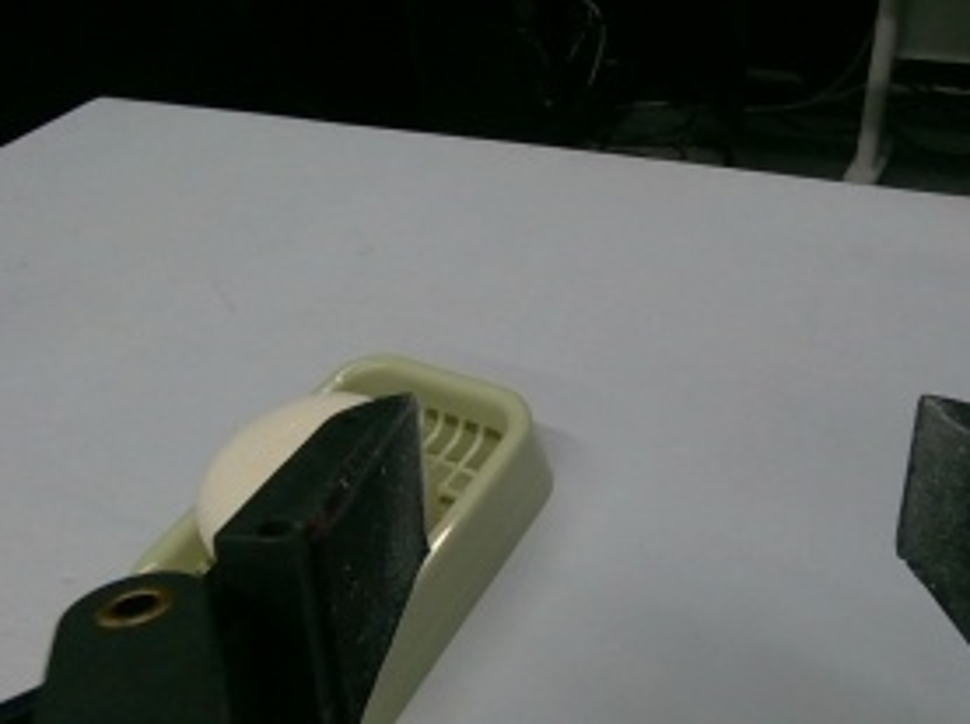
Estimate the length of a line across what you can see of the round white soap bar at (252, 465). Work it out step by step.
Actual span ≈ 5.1 cm
Endpoints: (198, 520), (326, 392)
Apparent span = sqrt((326 - 198)^2 + (520 - 392)^2) = 181 px
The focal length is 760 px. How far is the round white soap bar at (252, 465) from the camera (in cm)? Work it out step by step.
Distance = focal length * actual span / apparent span = 760 * 5.1 / 181 = 21.4 cm
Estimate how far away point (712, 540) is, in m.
0.24
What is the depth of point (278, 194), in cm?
43.8
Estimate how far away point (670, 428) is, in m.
0.28
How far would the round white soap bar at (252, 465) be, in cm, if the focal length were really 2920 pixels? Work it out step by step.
Distance = focal length * actual span / apparent span = 2920 * 5.1 / 181 = 82.3 cm
